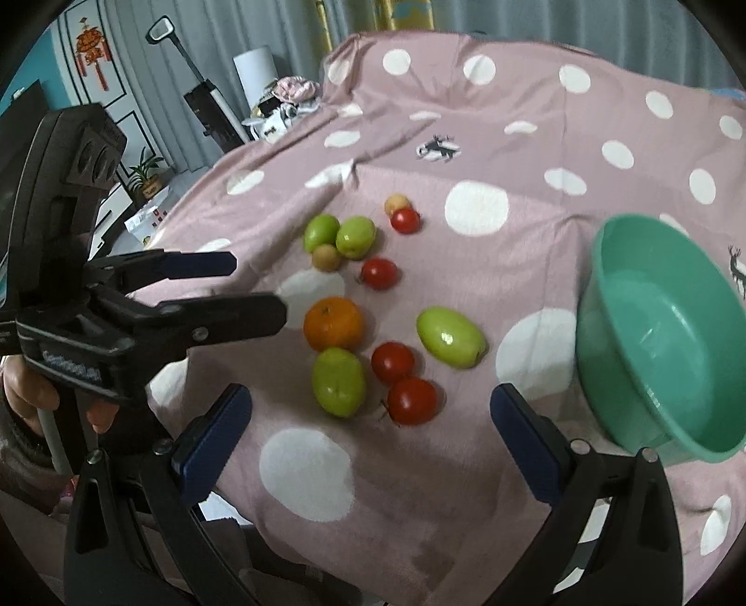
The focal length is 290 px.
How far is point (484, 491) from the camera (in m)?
0.123
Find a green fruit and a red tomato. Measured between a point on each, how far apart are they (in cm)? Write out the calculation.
Green fruit: pixel (449, 335), depth: about 18.3 cm
Red tomato: pixel (392, 361), depth: about 18.7 cm
Gap across the image: about 4.1 cm
Depth gap = 18.7 - 18.3 = 0.4 cm
Straight-line distance = sqrt(gap across the image^2 + depth gap^2) = sqrt(4.1^2 + 0.4^2) = 4.1 cm
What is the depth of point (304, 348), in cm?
22.5
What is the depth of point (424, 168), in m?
0.359
